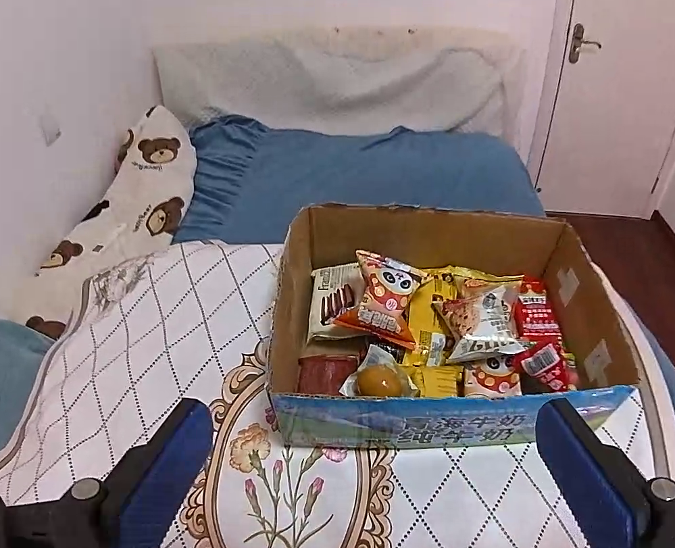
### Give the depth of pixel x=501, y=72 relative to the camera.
139.1 centimetres.

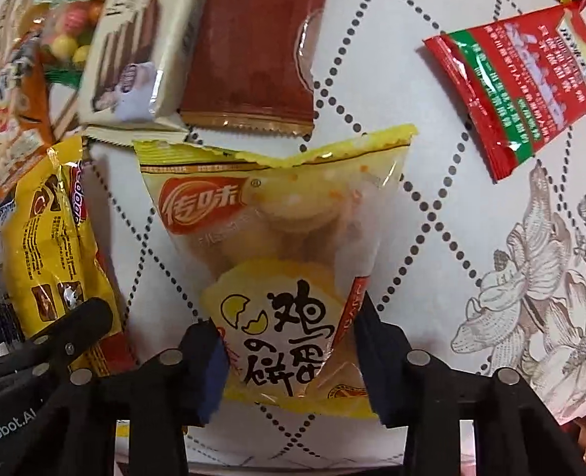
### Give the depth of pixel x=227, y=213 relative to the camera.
7.9 centimetres.

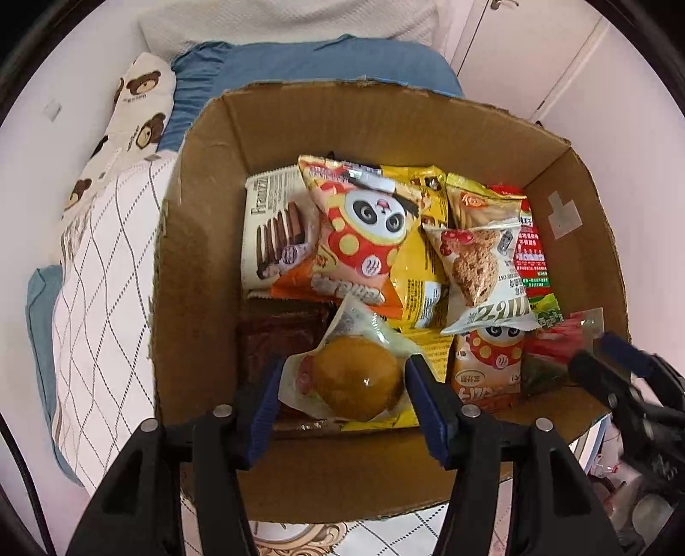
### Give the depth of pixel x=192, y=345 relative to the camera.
12.3 centimetres.

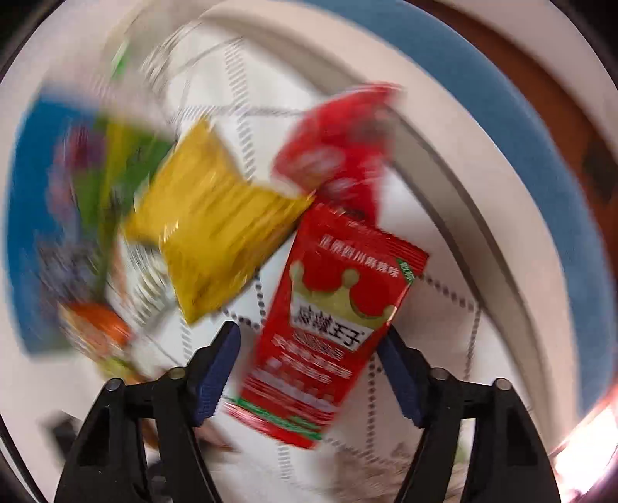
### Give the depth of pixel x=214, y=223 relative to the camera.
11.2 centimetres.

